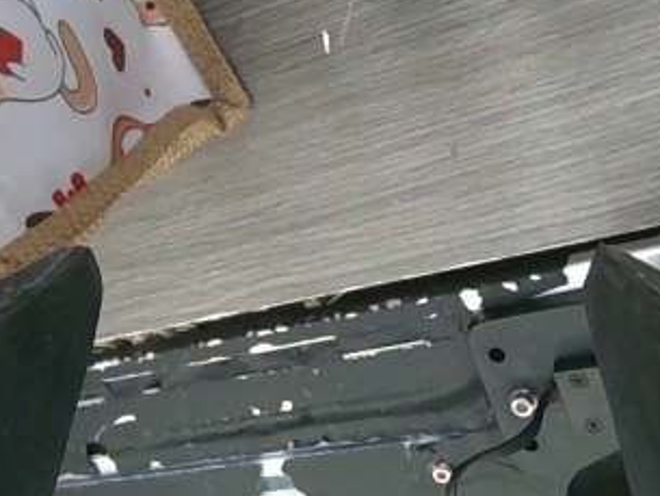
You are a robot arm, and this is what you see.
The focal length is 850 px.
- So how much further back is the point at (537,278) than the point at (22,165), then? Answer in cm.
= 8.2
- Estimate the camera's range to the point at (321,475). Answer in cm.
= 38.4
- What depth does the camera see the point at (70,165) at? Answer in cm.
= 24.7
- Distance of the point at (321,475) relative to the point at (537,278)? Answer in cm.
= 13.9
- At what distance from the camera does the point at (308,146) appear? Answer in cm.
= 32.1
